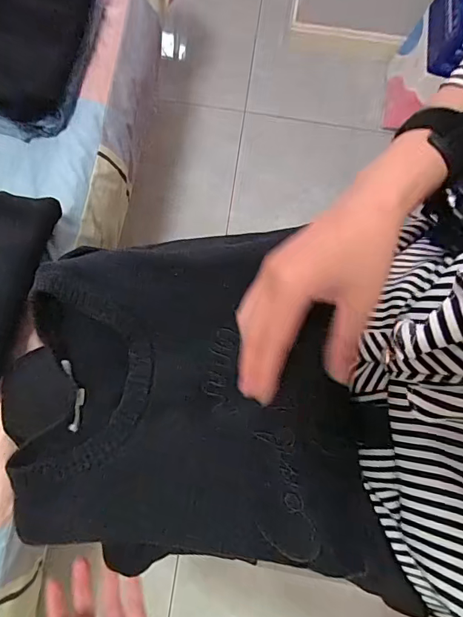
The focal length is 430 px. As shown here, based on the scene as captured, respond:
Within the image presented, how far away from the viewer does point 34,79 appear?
22.59 inches

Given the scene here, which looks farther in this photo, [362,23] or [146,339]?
[362,23]

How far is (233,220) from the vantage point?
1.05 meters

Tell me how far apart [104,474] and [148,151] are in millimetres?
897

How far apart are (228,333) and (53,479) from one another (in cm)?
18.5

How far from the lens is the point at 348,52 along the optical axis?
1280mm

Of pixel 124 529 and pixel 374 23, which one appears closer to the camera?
pixel 124 529

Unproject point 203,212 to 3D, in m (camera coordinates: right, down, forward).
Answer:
(-0.093, -0.262, 1.138)

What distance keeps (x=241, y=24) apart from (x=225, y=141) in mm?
450

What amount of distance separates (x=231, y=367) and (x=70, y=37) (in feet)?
1.93

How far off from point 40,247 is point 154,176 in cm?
62.7

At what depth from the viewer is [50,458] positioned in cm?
32.6

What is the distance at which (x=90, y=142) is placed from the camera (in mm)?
607

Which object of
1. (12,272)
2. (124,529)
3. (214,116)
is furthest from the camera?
(214,116)

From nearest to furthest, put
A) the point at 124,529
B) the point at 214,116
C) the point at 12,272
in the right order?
the point at 124,529 → the point at 12,272 → the point at 214,116

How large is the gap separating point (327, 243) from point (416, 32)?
1089mm

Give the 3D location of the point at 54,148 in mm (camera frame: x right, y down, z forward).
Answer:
(-274, -246, 601)

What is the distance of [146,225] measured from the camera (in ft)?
3.58

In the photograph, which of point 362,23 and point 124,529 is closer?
point 124,529

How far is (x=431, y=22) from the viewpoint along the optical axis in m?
1.07

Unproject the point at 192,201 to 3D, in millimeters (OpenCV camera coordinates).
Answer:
(-122, -289, 1126)

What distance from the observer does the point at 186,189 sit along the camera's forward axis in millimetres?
1110

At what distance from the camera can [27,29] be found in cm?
58.0
